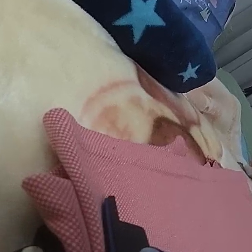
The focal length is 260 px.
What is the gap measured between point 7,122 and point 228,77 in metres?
1.448

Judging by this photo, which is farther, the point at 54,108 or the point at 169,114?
the point at 169,114

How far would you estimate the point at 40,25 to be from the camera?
0.163 meters

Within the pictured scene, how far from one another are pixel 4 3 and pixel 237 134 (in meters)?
0.920

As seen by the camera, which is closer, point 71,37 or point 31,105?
point 31,105

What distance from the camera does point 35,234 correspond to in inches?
3.42

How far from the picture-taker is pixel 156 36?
0.916 feet

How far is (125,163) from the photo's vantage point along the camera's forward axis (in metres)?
0.162

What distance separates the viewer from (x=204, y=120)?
1.448 ft

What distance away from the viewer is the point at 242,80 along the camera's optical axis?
1451 millimetres

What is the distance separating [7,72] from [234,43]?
168.2 cm

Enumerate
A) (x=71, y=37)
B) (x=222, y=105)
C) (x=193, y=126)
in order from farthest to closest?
(x=222, y=105) > (x=193, y=126) > (x=71, y=37)

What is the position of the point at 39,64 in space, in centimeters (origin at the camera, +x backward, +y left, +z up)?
(-14.8, 5.1, 3.7)

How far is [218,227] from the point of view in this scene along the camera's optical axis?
23.4 centimetres

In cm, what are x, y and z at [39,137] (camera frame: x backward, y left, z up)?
(-12.2, 4.2, -0.6)

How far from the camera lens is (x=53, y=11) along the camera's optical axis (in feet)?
0.610

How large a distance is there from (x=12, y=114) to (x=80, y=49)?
10.0cm
